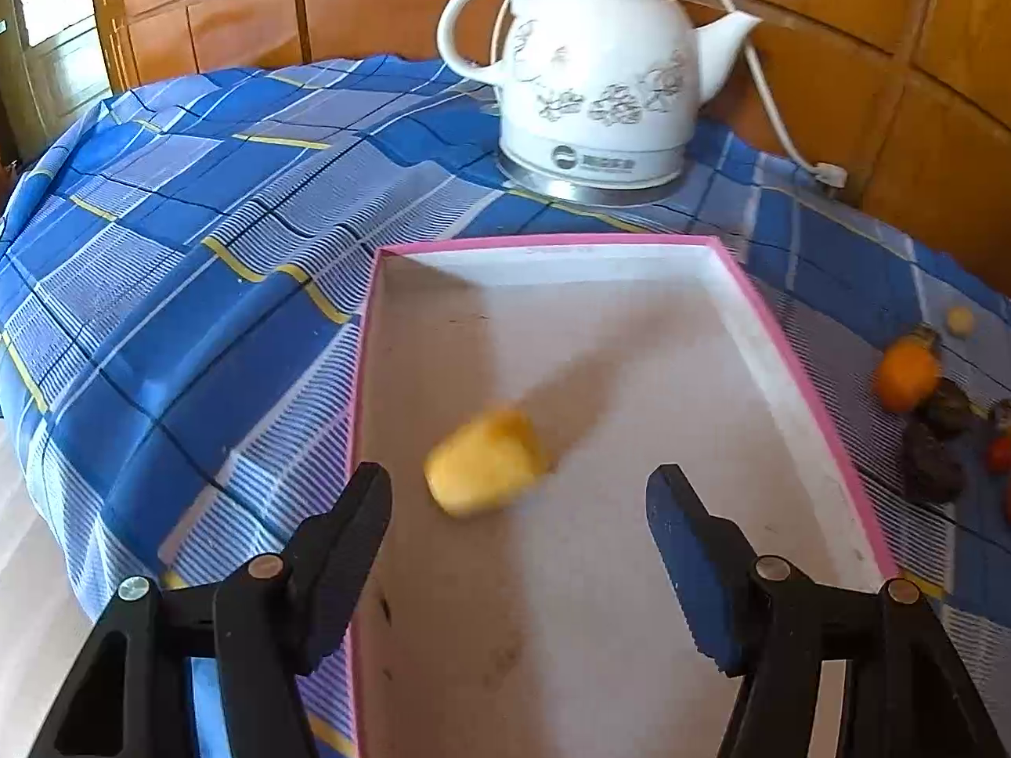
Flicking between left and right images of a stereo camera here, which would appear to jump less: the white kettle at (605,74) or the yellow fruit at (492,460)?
The white kettle
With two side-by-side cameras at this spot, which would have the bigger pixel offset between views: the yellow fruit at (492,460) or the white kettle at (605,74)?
The yellow fruit
